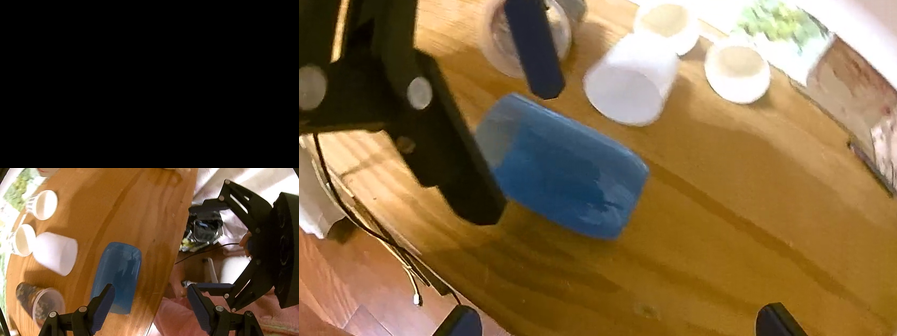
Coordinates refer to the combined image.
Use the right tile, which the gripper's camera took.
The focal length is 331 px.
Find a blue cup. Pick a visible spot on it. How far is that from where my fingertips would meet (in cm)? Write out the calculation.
Where the fingertips would meet: pixel (622, 302), depth ≈ 12.9 cm
Blue cup: pixel (561, 166), depth ≈ 17.5 cm
Ahead = object depth - fingertip depth = 17.5 - 12.9 = 4.6 cm
Right of the fingertips ≈ -3.3 cm
Down from the fingertips ≈ -6.1 cm
Distance = √(ahead² + right² + down²) = √(4.6² + (-3.3)² + (-6.1)²) = 8.3 cm
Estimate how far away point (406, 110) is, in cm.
5.5
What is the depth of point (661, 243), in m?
0.23
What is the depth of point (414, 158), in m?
0.07
